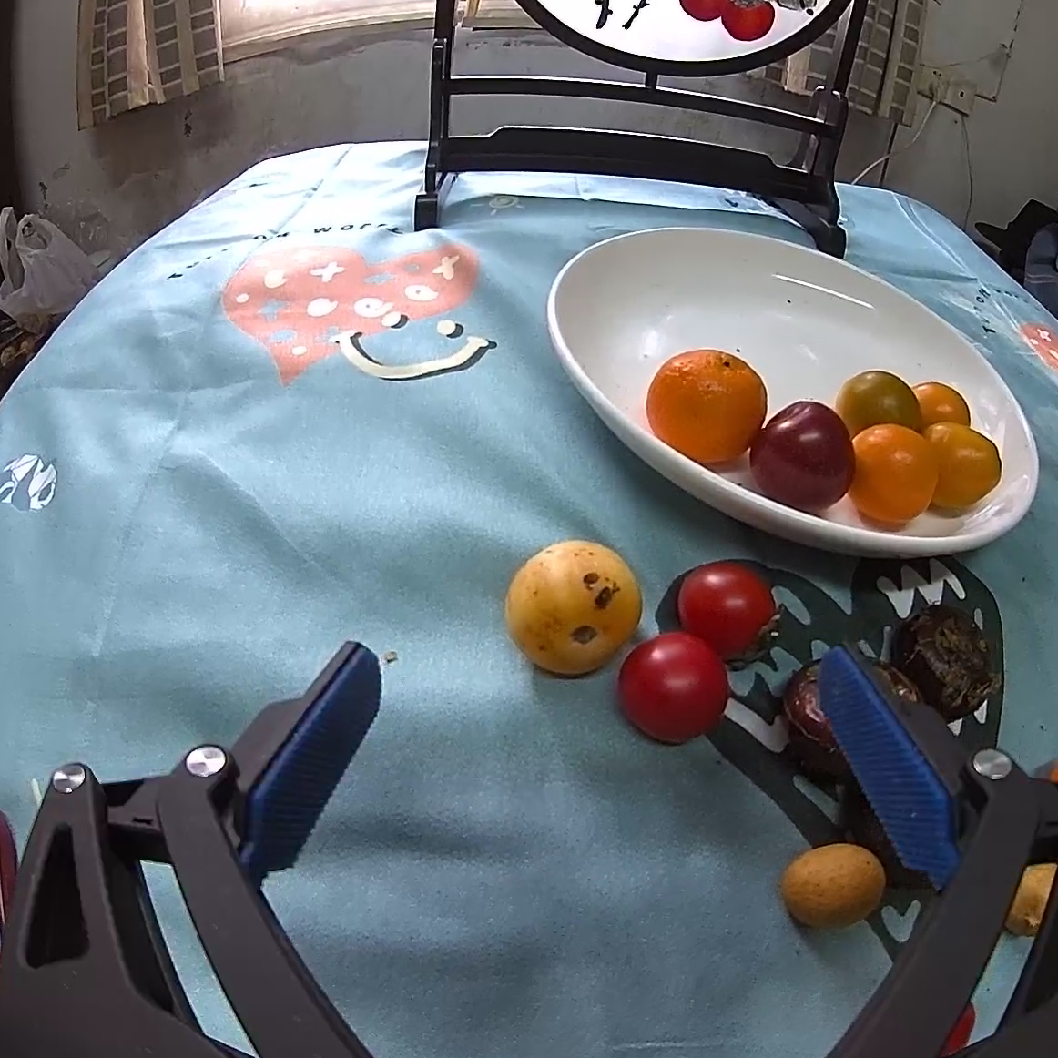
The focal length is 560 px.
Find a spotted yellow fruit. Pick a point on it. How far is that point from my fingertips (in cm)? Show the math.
Where the fingertips would meet: pixel (596, 633), depth ~ 13.1 cm
Spotted yellow fruit: pixel (574, 606), depth ~ 14.5 cm
Ahead = object depth - fingertip depth = 14.5 - 13.1 = 1.4 cm
Right of the fingertips ~ -0.6 cm
Down from the fingertips ~ -0.3 cm
Straight-line distance = sqrt(ahead**2 + right**2 + down**2) = sqrt(1.4**2 + (-0.6)**2 + (-0.3)**2) = 1.6 cm
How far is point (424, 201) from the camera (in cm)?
36.4
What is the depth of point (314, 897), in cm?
10.2
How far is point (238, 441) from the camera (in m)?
0.200
